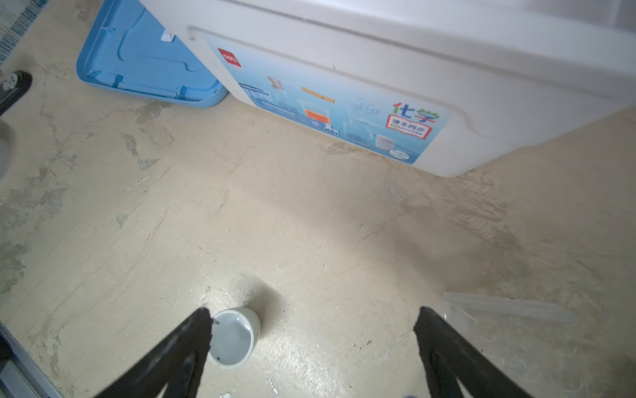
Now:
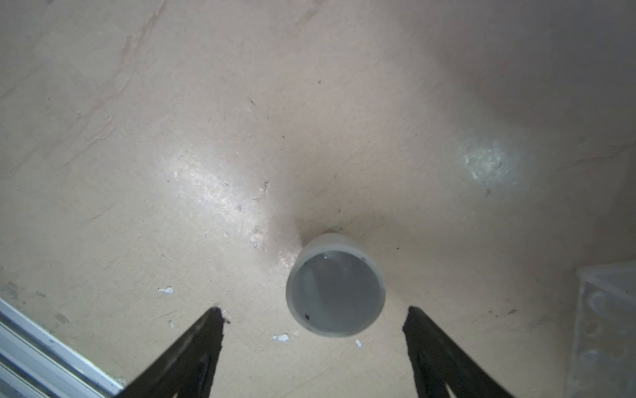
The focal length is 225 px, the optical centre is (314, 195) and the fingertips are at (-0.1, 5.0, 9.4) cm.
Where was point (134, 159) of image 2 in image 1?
[146, 290]
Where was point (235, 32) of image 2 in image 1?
[192, 220]
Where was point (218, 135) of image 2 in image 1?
[185, 268]
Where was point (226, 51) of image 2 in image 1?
[188, 228]
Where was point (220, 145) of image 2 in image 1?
[186, 272]
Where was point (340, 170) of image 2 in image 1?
[245, 271]
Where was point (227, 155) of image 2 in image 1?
[189, 276]
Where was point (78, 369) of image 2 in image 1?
out of view
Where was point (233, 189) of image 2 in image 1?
[192, 295]
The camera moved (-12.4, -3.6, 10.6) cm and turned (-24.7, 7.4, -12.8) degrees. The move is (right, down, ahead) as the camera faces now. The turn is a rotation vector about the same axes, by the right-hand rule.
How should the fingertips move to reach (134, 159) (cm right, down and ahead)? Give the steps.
Match in image 1: (146, 290)
Lens distortion: small, but non-square pixels can throw off triangulation
Depth ~ 13.0 cm
Right of the camera = (x - centre x) * depth / focal length = (134 - 314) * 13.0 / 225 = -10.4 cm
Down from the camera = (y - centre y) * depth / focal length = (159 - 195) * 13.0 / 225 = -2.1 cm
Offset = (right, down, depth) - fingertips = (-10.4, -2.1, 13.0) - (-0.1, 5.0, 9.4) = (-10.3, -7.1, 3.6) cm
Would the fingertips close on that exact spot? no
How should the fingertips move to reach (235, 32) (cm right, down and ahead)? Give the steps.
Match in image 1: (192, 220)
Lens distortion: small
Corrected for the turn = (192, 220) rotated by (24.7, -7.4, 12.8) degrees = (148, 81)
Parallax in x = 148 - 235 = -87 px
Pixels from centre = 148 - 314 = -166 px
Depth = (focal length * move right - pixels from centre * move ahead) / parallax = (225 * (-12.4) - (-166) * 10.6) / (-87) = (-2790 - (-1759.6)) / (-87) = -1030.4 / (-87) = 11.8 cm
Right of the camera ~ -4.2 cm
Down from the camera ~ -8.0 cm
Offset = (right, down, depth) - fingertips = (-4.2, -8.0, 11.8) - (-0.1, 5.0, 9.4) = (-4.1, -13.0, 2.4) cm
Would the fingertips close on that exact spot? no
